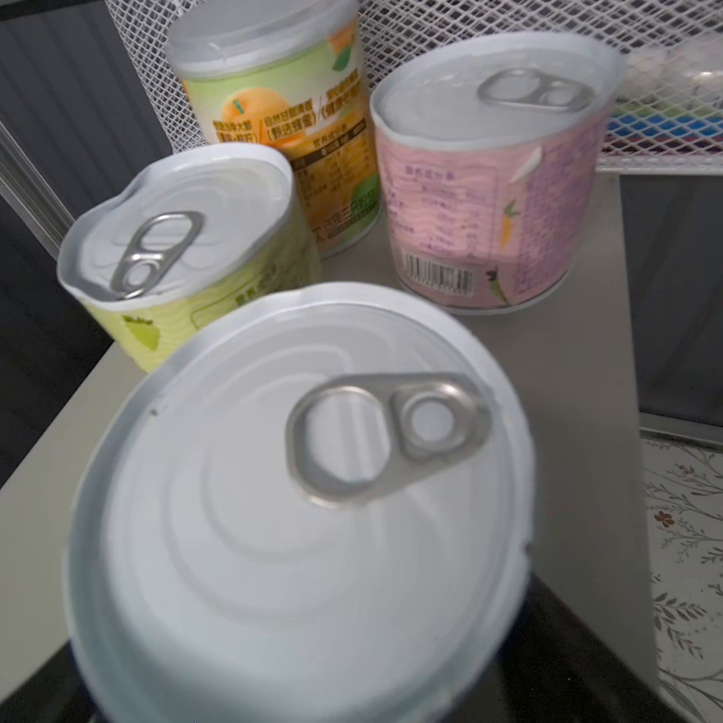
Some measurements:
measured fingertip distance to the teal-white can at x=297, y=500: 39 millimetres
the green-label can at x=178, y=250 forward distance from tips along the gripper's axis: 54 millimetres
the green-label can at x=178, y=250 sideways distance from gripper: Left by 43 millimetres
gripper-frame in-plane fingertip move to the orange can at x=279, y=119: Left by 19 millimetres; up by 92 millimetres
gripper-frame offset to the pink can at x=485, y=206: Right by 47 millimetres; up by 69 millimetres; forward by 66 millimetres
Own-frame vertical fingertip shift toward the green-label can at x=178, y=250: Up
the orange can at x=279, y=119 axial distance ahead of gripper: 109 millimetres
